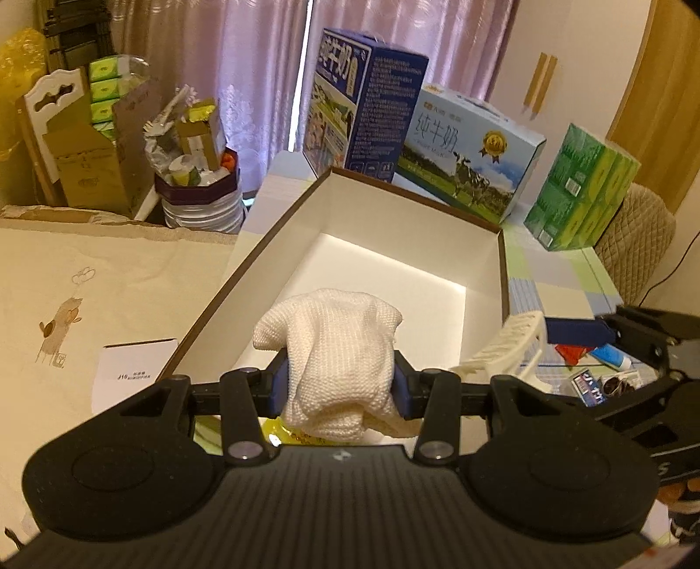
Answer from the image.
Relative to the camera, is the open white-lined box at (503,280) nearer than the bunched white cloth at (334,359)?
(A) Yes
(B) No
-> (B)
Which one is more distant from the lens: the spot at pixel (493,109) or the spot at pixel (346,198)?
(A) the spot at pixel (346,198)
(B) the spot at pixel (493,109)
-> (B)
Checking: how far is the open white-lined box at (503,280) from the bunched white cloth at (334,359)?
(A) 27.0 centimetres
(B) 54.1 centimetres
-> (A)
